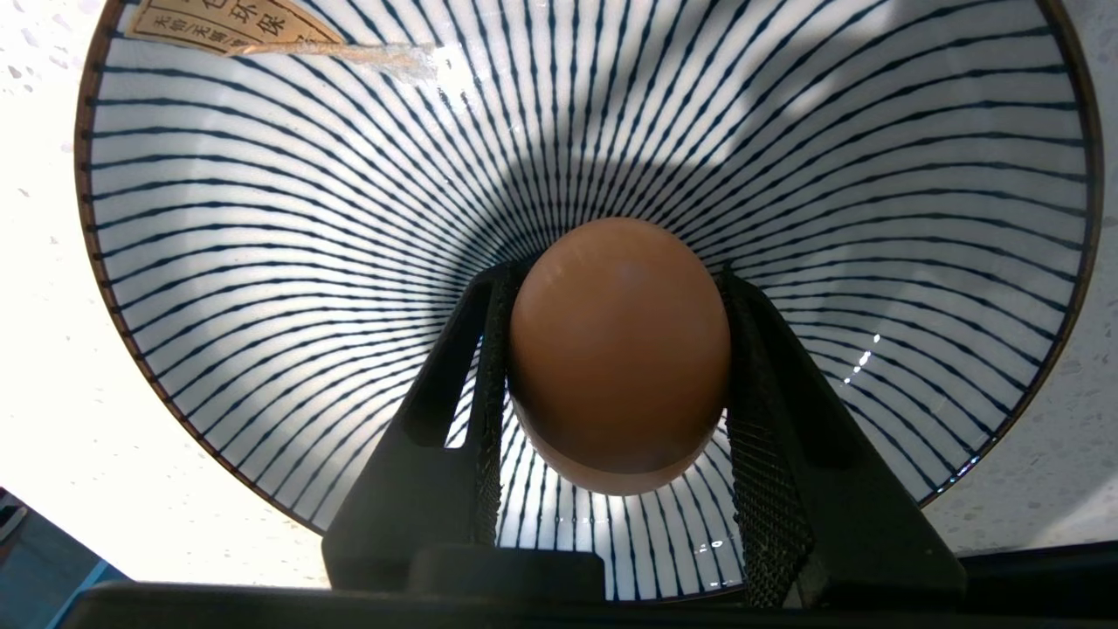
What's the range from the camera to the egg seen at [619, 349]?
~0.098 m
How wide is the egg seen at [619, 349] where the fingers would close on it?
~0.042 m
